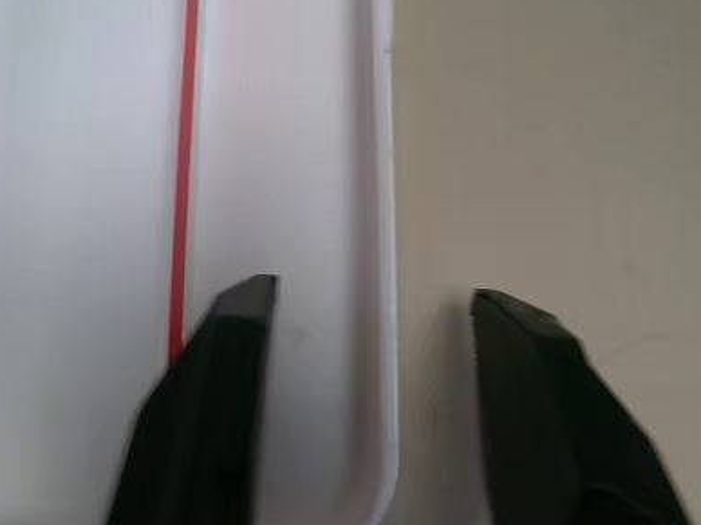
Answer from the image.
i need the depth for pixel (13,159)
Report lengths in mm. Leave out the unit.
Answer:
136
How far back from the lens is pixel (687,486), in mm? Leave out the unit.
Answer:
122
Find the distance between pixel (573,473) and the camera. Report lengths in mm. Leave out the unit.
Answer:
80
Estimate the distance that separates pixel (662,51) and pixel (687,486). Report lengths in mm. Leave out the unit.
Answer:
84
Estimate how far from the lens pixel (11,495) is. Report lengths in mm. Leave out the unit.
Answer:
118
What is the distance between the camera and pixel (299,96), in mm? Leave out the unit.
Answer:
142
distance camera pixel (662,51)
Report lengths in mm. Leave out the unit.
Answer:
147
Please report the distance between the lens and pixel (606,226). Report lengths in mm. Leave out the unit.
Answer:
136
